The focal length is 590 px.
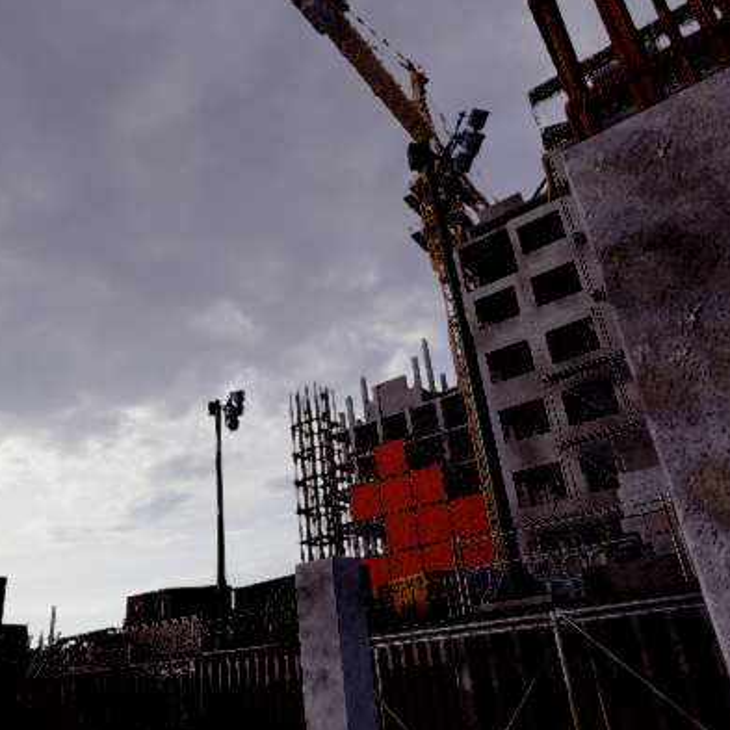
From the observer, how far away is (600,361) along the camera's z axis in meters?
33.3

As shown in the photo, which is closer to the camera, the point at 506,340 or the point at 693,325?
the point at 693,325

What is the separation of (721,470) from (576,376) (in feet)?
117

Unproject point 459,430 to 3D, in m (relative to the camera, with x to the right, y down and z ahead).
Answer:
(10.63, 7.37, 65.65)

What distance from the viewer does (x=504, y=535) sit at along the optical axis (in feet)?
37.3

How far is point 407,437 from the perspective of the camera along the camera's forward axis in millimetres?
66842

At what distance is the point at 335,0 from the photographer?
162 ft

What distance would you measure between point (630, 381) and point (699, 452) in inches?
1386

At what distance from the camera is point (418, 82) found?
66464mm

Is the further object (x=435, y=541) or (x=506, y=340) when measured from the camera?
(x=435, y=541)

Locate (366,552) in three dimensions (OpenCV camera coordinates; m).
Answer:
(0.32, 21.40, 66.72)

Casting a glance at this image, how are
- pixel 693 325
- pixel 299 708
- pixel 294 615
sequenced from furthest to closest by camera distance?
pixel 294 615 > pixel 299 708 > pixel 693 325

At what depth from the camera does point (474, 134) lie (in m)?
14.2

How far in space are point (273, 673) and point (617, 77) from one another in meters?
24.4

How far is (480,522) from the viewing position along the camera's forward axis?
192ft

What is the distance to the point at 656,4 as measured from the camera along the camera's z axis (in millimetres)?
1941

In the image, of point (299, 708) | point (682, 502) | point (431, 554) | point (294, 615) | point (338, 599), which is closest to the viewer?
point (682, 502)

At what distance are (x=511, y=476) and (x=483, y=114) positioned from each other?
25112mm

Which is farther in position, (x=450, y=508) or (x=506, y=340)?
(x=450, y=508)

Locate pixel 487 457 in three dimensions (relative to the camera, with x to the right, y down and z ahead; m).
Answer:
(2.52, 1.92, 12.04)

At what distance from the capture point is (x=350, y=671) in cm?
689

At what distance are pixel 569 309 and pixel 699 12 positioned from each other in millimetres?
37112

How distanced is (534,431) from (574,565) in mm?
9667
